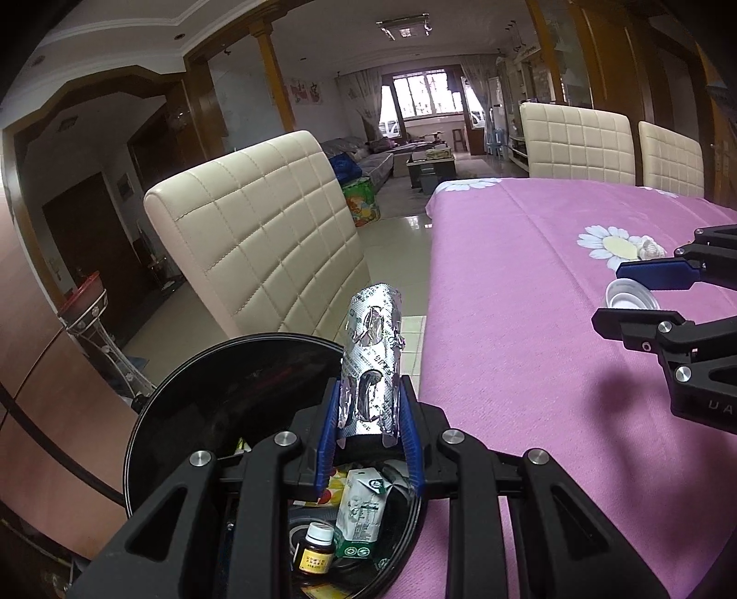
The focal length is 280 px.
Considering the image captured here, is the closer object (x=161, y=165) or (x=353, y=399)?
(x=353, y=399)

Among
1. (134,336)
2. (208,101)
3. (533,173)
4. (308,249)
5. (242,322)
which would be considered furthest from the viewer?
(134,336)

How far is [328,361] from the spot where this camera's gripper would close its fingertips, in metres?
0.09

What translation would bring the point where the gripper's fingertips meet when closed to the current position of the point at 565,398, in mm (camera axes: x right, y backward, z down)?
(128, -16, 21)

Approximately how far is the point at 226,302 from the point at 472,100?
597.6 centimetres

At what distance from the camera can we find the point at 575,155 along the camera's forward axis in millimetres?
566

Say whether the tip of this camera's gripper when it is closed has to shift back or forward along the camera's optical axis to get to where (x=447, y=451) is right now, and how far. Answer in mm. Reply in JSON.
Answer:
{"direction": "back", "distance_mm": 57}

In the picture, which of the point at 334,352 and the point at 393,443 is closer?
the point at 393,443

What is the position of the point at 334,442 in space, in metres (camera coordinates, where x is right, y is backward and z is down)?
(-0.012, -0.092, 0.045)

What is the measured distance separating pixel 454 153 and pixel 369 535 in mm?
5953

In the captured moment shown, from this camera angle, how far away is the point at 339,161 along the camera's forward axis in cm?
250.9

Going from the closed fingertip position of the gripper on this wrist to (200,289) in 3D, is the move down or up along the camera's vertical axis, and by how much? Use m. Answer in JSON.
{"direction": "up", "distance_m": 0.062}

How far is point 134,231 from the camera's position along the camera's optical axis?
2.68 m

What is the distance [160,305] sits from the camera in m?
2.65

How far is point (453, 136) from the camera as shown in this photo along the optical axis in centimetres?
472.5

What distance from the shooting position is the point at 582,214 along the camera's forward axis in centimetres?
34.0

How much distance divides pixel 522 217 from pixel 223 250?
0.41 meters

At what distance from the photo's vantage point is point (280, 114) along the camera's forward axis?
1.75 m

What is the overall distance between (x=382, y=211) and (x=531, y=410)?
3002mm

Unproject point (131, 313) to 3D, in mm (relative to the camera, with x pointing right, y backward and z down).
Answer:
(-3010, -2668, 2)

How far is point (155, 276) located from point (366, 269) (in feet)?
11.87

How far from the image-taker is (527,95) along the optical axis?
283.0cm

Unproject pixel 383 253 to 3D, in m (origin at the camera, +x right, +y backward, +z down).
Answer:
(0.115, -2.141, -0.458)

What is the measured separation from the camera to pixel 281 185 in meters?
0.41

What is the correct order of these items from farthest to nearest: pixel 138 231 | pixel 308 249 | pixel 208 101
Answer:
pixel 138 231 > pixel 208 101 > pixel 308 249

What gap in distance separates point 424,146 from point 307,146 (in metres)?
4.22

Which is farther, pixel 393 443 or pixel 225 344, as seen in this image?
pixel 225 344
